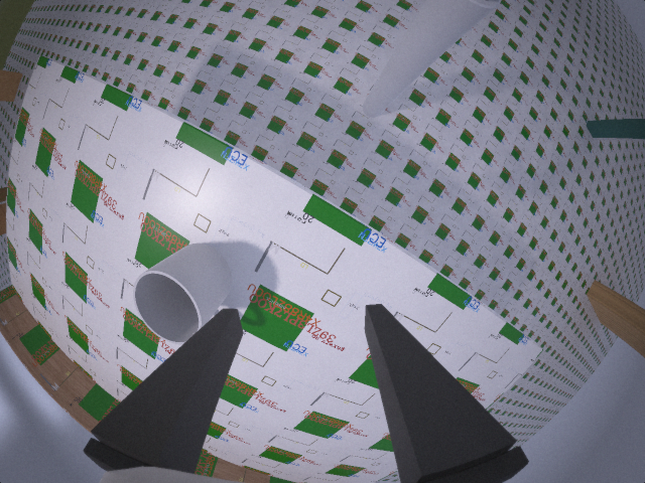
Depth estimate for the mug at <172, 301>, please. (in m) Roughly is fine. Use a full sentence.
The distance between the lens and the mug at <172, 301> is 0.28 metres.

Tell me how far into the scene the spot at pixel <281, 439> sits, measured from the camera. (in m) Roughly is fine. Use a full sentence.
The scene depth at the spot at pixel <281, 439> is 0.41 metres.

Which is farther away in this picture, the spot at pixel <452, 285> or the spot at pixel <298, 125>? Use a full sentence.
Measured from the camera, the farther of the spot at pixel <452, 285> and the spot at pixel <298, 125> is the spot at pixel <298, 125>.

how much behind the spot at pixel <417, 347> is the spot at pixel <135, 271>
(in m) Roughly is fine. Use a full sentence.
Depth-wise, the spot at pixel <135, 271> exceeds the spot at pixel <417, 347> by 0.24 metres.

How far back from the lens is the spot at pixel <557, 120>, in m? Roughly is fine. Use a full sentence.
Seen from the camera, the spot at pixel <557, 120> lies at a depth of 0.93 metres.

What's the distance between the spot at pixel <417, 347> and the mug at <172, 301>, in m? Roughly is fine. Use a full sentence.
The distance of the spot at pixel <417, 347> from the mug at <172, 301> is about 0.31 metres.

Report the depth value at the spot at pixel <499, 344>. (in m) Roughly is fine. Use a full sentence.
The scene depth at the spot at pixel <499, 344> is 0.34 metres.

